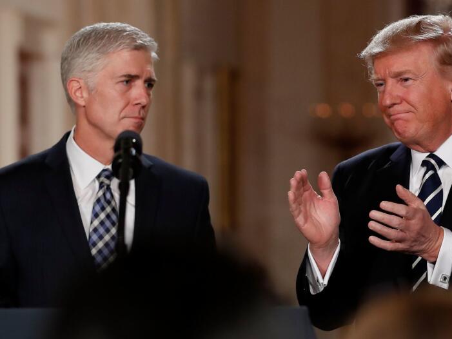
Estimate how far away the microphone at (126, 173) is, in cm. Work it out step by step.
Opposite edges: (128, 130), (120, 255)
Physical size across the line of sight ≈ 32.1 cm
Size in the image = √((128 − 120)² + (255 − 130)²) = 125 px
Focal length ≈ 1690 px
Distance from the camera = focal length × physical size ÷ size in the image = 1690 × 32.1 ÷ 125 = 434.0 cm
